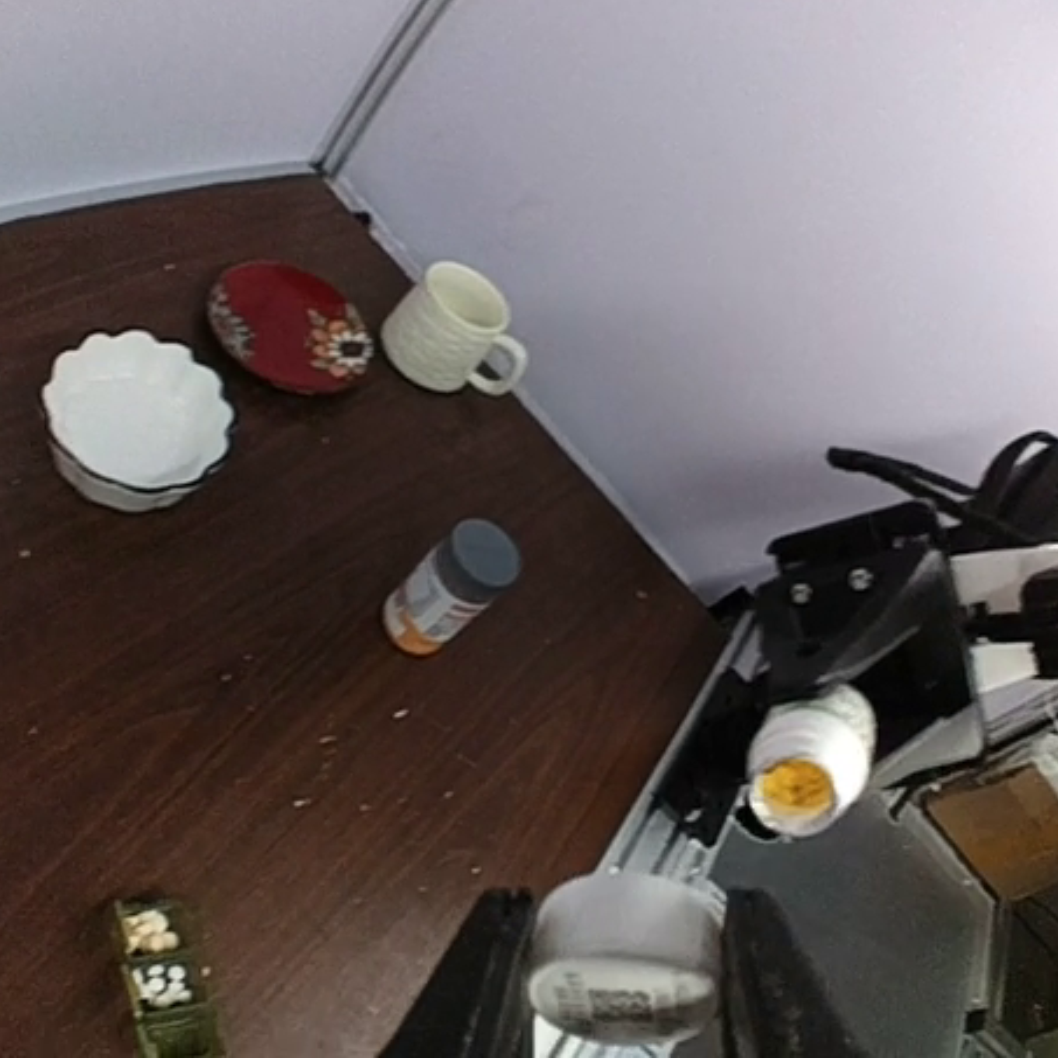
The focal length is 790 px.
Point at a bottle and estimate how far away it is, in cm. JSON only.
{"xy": [472, 566], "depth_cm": 49.0}
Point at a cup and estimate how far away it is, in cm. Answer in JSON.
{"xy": [447, 323], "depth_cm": 67.5}
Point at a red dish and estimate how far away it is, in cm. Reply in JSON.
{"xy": [281, 321], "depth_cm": 63.4}
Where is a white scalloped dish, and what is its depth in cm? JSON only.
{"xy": [136, 414], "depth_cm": 48.3}
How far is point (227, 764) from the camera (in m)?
0.414
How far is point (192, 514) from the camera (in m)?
0.488
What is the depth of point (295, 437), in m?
0.588
